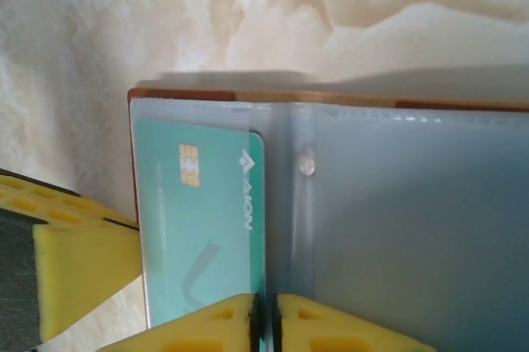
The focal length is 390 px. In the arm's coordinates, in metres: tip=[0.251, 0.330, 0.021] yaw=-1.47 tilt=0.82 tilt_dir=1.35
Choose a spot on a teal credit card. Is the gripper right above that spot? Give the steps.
Teal credit card: at (201, 222)
Spot straight below the gripper: (273, 308)
Error right in the picture ~ -0.029 m
Error up in the picture ~ 0.015 m
Picture right, in the arm's axes = (cos(yaw), sin(yaw)) = (cos(-1.47), sin(-1.47)) = (0.101, -0.995)
Picture up, in the arm's axes = (-sin(yaw), cos(yaw)) = (0.995, 0.101)
Move = error right * picture right + error up * picture up = -0.029 * (0.101, -0.995) + 0.015 * (0.995, 0.101) = (0.012, 0.030) m
Target = tip + move = (0.251, 0.330) + (0.012, 0.030) = (0.263, 0.360) m
Distance to move = sqrt(0.012**2 + 0.030**2) = 0.032 m
Lined up (within 0.02 m)? 0.032 >= 0.02, so no
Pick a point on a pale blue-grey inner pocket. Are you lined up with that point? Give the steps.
Pale blue-grey inner pocket: at (441, 222)
Spot straight below the gripper: (273, 308)
Error right in the picture ~ 0.036 m
Error up in the picture ~ 0.030 m
Picture right, in the arm's axes = (cos(yaw), sin(yaw)) = (cos(-1.47), sin(-1.47)) = (0.101, -0.995)
Picture up, in the arm's axes = (-sin(yaw), cos(yaw)) = (0.995, 0.101)
Move = error right * picture right + error up * picture up = 0.036 * (0.101, -0.995) + 0.030 * (0.995, 0.101) = (0.033, -0.033) m
Target = tip + move = (0.251, 0.330) + (0.033, -0.033) = (0.284, 0.297) m
Distance to move = sqrt(0.033**2 + (-0.033)**2) = 0.047 m
Lined up (within 0.02 m)? 0.047 >= 0.02, so no
